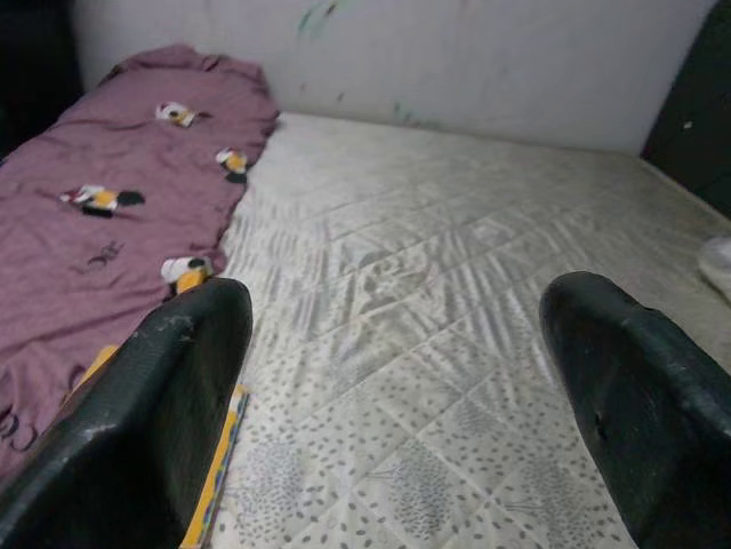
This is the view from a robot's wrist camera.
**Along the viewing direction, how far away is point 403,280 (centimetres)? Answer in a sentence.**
Seen from the camera, point 403,280 lies at a depth of 76.8 centimeters.

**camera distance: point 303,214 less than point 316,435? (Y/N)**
N.

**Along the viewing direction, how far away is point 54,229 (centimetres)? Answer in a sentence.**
The distance from the camera to point 54,229 is 73.5 centimeters.

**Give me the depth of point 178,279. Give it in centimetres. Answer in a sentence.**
Along the camera's viewing axis, point 178,279 is 65.1 centimeters out.

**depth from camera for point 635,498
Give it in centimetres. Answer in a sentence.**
As far as I can tell, point 635,498 is 7.1 centimeters from the camera.

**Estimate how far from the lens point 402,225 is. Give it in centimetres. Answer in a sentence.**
Looking through the camera, point 402,225 is about 92.2 centimeters away.

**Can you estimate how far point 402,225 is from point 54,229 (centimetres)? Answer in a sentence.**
The direct distance between point 54,229 and point 402,225 works out to 59.6 centimeters.

